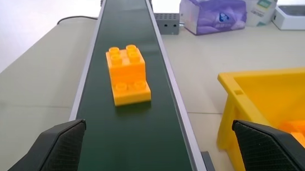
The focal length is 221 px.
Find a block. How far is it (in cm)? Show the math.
Location: (127, 74)
Endpoints: (110, 77), (145, 71)
Size in pixels = sqrt((145 - 110)**2 + (77 - 71)**2) = 36 px
Real size ~ 3.1 cm
Distance from the camera = focal length * real size / size in pixels = 221 * 3.1 / 36 = 19.0 cm
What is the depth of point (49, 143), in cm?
7.1
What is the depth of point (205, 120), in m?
0.272
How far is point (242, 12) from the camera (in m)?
0.476
